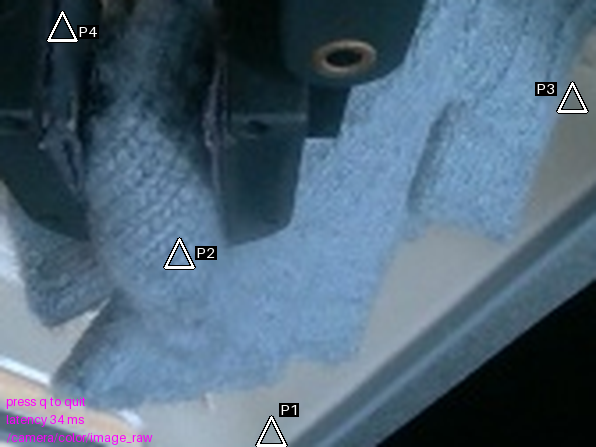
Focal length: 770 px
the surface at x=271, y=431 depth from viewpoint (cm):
35.9
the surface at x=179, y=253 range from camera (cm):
9.9
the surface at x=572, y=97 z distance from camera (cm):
33.3
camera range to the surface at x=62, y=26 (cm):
7.9
